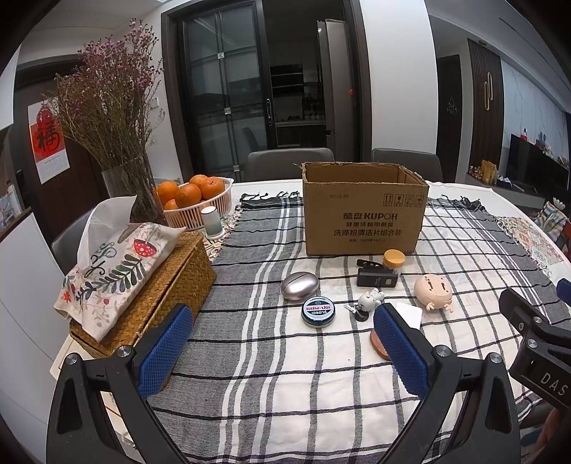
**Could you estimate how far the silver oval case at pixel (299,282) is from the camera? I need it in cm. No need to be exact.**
~34 centimeters.

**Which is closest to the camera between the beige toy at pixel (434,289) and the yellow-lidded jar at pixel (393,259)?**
The beige toy.

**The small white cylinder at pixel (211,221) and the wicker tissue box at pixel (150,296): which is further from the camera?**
The small white cylinder.

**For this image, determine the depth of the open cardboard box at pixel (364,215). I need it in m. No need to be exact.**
~0.36 meters.

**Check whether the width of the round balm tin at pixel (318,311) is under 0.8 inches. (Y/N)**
N.

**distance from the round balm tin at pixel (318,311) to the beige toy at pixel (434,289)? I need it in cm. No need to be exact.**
~19 centimeters.

